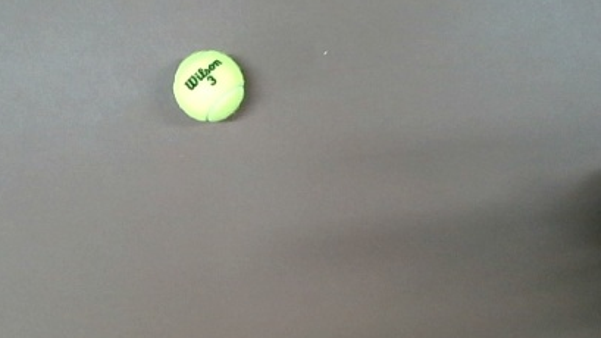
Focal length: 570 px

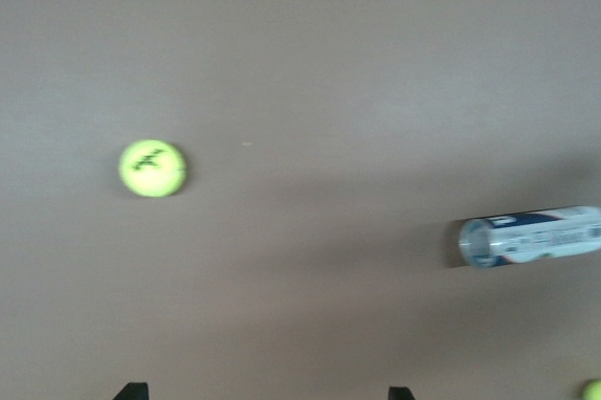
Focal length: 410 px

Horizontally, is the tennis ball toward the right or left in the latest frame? left
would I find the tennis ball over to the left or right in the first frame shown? left
